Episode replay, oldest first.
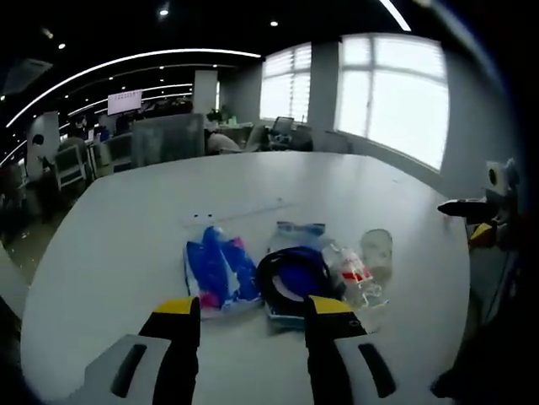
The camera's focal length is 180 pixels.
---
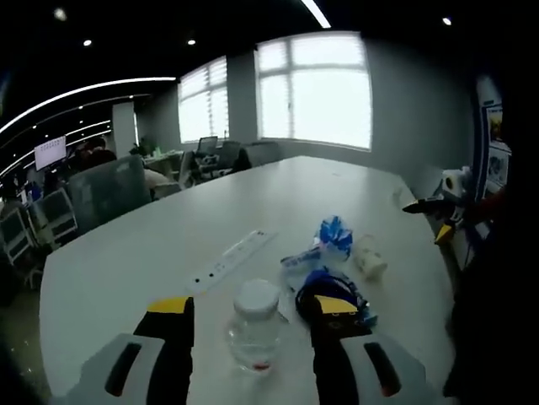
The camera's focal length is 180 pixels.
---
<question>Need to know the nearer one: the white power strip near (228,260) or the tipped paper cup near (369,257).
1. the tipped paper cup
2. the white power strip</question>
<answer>1. the tipped paper cup</answer>
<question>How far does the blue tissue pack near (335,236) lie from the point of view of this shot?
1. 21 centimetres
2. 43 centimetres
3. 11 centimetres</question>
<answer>2. 43 centimetres</answer>
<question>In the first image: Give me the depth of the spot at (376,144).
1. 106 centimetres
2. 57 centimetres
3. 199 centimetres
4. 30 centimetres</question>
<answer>3. 199 centimetres</answer>
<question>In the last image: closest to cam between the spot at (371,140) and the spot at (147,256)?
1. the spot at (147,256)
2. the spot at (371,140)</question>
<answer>1. the spot at (147,256)</answer>
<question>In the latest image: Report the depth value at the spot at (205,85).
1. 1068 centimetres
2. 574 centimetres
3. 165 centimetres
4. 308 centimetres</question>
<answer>4. 308 centimetres</answer>
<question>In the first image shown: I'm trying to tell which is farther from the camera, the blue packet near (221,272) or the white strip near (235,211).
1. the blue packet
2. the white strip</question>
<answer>2. the white strip</answer>
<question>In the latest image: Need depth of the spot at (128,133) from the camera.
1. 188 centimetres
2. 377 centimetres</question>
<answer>2. 377 centimetres</answer>
